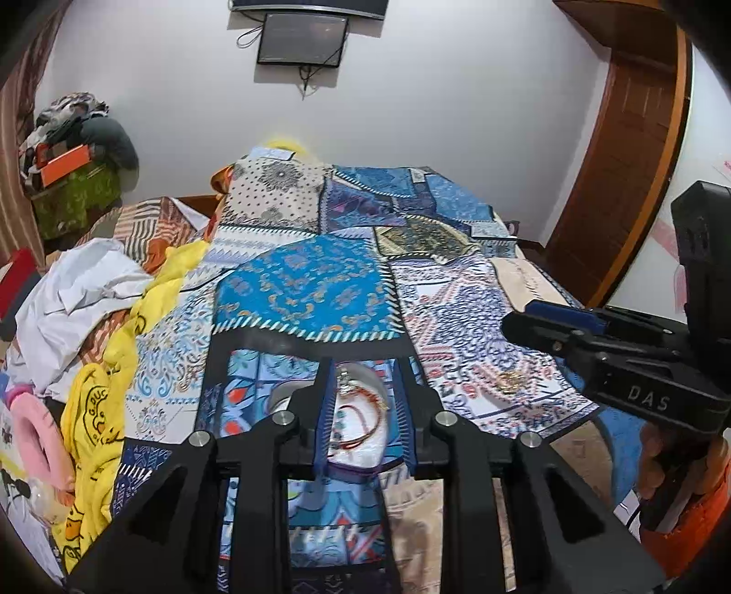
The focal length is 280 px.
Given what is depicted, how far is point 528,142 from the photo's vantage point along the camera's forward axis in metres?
1.473

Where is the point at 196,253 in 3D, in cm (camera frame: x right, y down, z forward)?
(-33.9, -8.3, 48.3)

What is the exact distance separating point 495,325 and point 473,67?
1620 millimetres

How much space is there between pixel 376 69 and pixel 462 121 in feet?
1.923

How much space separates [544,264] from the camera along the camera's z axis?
1.951 meters

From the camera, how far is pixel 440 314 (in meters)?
0.335

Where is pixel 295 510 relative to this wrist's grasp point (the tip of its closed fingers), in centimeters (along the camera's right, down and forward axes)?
(-5.1, 12.1, 2.3)

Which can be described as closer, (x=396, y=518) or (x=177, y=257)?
(x=396, y=518)

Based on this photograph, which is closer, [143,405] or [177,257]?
[143,405]

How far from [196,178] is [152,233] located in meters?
0.750

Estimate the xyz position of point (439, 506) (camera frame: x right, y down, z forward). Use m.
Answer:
(0.049, 0.141, 0.143)

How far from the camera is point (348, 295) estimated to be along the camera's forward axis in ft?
1.137

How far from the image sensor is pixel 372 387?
0.766ft

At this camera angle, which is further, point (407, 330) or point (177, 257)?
point (177, 257)

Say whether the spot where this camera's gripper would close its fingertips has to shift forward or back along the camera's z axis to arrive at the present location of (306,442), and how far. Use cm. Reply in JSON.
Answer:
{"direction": "back", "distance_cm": 5.8}

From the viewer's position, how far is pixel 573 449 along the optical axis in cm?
16.0

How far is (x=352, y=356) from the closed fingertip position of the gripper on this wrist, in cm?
16.3

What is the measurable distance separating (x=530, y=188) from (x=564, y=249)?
0.549m

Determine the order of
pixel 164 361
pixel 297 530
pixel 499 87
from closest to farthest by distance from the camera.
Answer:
pixel 297 530, pixel 164 361, pixel 499 87

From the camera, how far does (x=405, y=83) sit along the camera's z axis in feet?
3.813

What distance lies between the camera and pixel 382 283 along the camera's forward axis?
373mm

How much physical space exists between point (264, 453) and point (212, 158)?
5.264 feet

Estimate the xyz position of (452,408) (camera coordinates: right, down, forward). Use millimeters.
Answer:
(72, 96, 216)

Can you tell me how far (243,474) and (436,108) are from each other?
5.540 ft

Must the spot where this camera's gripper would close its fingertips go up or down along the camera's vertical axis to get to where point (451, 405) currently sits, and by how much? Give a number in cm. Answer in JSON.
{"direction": "down", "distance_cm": 6.0}

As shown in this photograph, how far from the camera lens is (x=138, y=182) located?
1131 mm

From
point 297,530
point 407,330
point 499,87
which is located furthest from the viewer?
point 499,87
